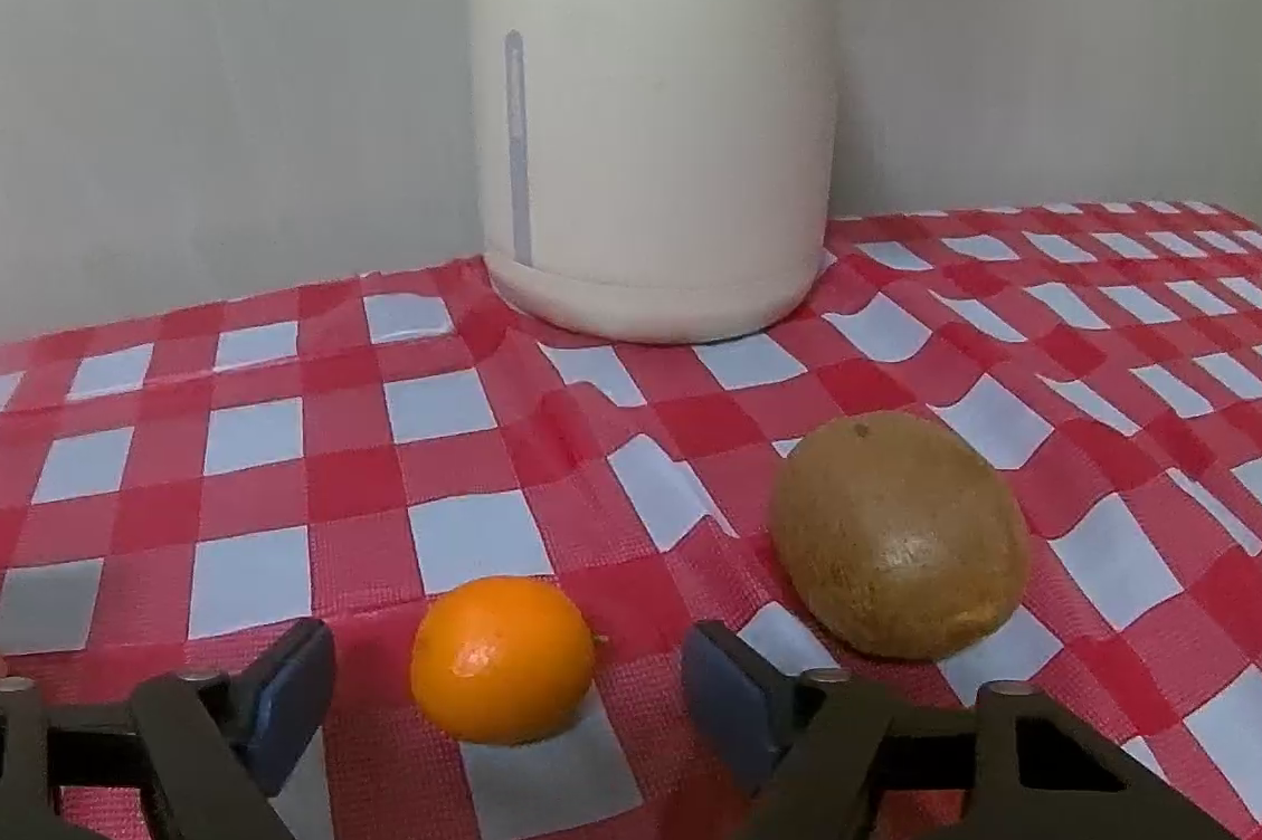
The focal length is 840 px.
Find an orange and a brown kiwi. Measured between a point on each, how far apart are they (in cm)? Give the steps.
Orange: pixel (506, 652), depth ≈ 13.7 cm
Brown kiwi: pixel (898, 532), depth ≈ 14.3 cm
Difference across the image ≈ 7.5 cm
Depth difference = 14.3 − 13.7 = 0.6 cm
Straight-line distance = √(difference across the image² + depth difference²) = √(7.5² + 0.6²) = 7.5 cm
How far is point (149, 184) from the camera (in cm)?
32.4
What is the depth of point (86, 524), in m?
0.205
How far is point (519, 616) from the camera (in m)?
0.140
